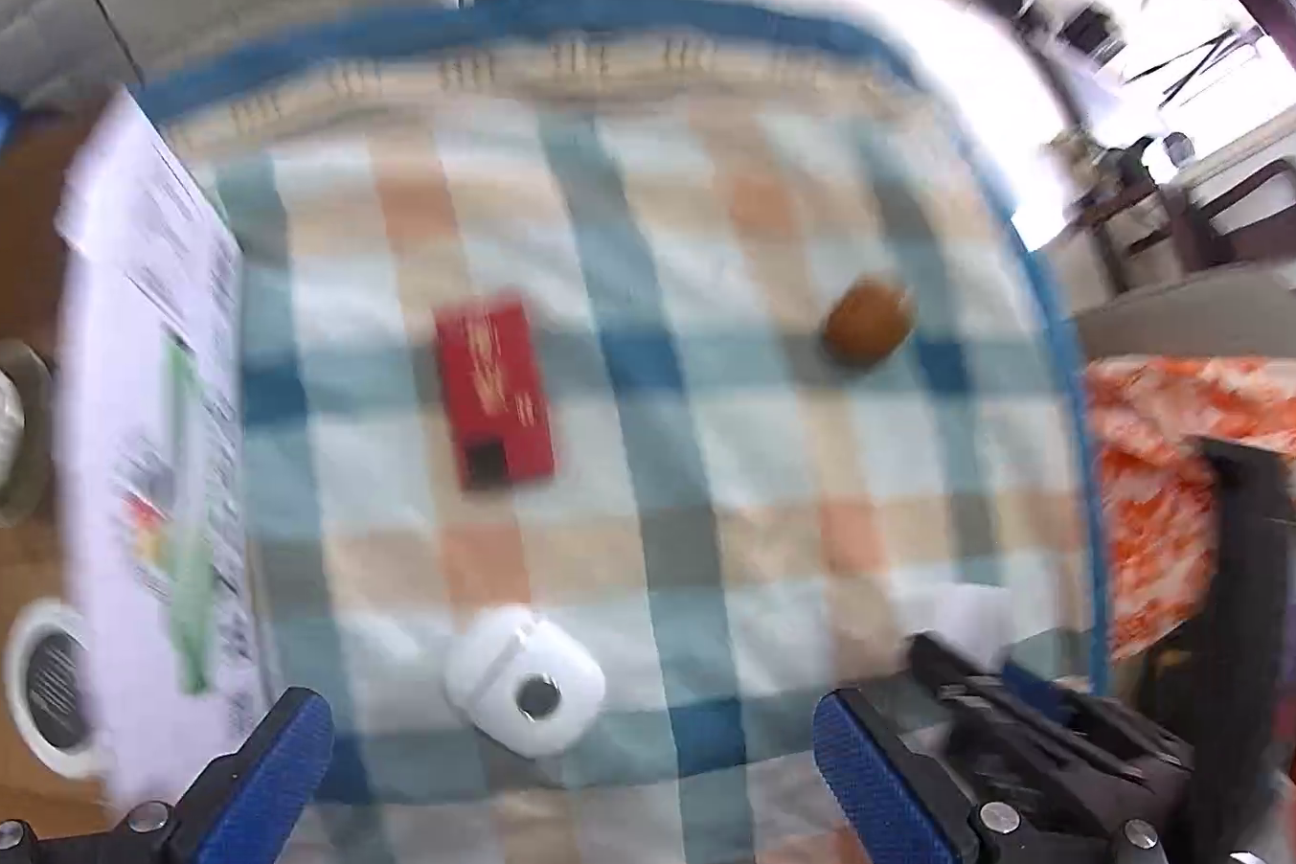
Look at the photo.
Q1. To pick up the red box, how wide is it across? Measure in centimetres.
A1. 3.4

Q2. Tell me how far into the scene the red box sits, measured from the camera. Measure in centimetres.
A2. 20.2

